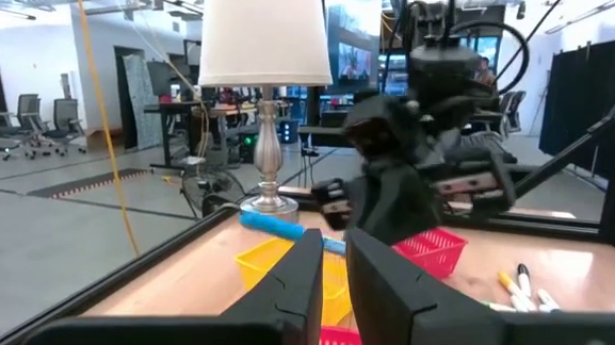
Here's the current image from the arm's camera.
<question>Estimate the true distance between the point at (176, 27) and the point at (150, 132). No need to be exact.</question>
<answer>roughly 1.7 m</answer>
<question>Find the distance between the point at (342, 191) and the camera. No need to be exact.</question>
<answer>roughly 0.3 m</answer>
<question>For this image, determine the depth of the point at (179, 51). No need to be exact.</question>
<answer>roughly 5.4 m</answer>
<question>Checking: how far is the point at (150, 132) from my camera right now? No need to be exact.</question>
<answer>roughly 5.4 m</answer>
